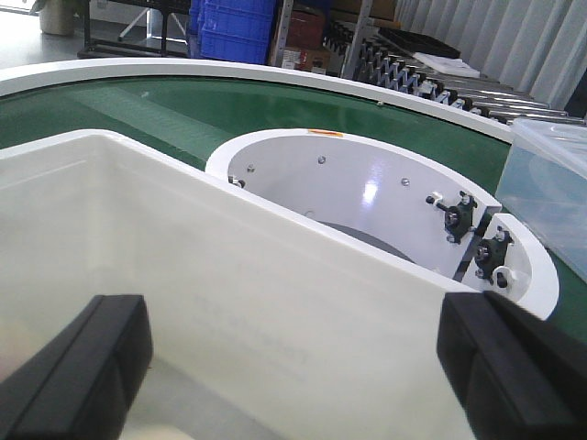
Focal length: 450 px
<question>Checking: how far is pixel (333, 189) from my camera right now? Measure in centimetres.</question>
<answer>About 110.5 centimetres.</answer>
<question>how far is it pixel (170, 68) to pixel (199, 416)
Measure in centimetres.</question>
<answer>About 109.8 centimetres.</answer>
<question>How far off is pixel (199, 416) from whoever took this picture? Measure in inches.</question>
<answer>About 17.1 inches.</answer>
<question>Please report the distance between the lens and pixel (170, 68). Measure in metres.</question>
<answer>About 1.321 metres.</answer>
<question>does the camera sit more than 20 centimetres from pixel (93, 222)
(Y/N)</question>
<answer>Y.</answer>
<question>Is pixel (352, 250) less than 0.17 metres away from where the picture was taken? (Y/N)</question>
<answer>N.</answer>
